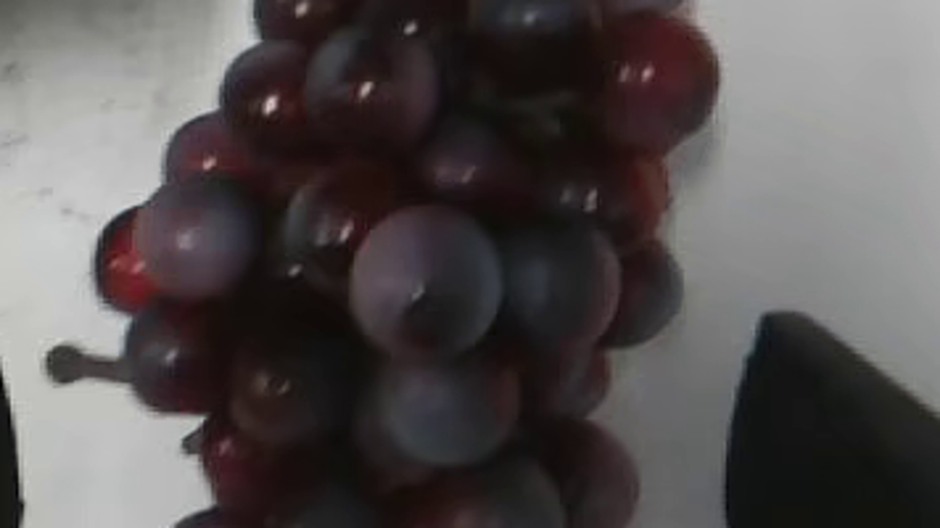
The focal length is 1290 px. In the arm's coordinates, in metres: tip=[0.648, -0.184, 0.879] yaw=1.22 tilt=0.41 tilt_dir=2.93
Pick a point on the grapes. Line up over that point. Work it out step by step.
Grapes: pixel (444, 183)
Spot straight below the gripper: (396, 370)
Error right in the image ≈ 0.007 m
Error up in the image ≈ 0.023 m
Image right, in the arm's axes = (cos(yaw), sin(yaw)) = (cos(1.22), sin(1.22)) = (0.344, 0.939)
Image up, in the arm's axes = (-sin(yaw), cos(yaw)) = (-0.939, 0.344)
Move = error right × image right + error up × image up = 0.007 × (0.344, 0.939) + 0.023 × (-0.939, 0.344) = (-0.019, 0.014) m
Target = tip + move = (0.648, -0.184) + (-0.019, 0.014) = (0.629, -0.170) m
Length of the move = √((-0.019)² + 0.014²) = 0.024 m
Lined up before the move (within 0.02 m)? 0.024 ≥ 0.02, so no
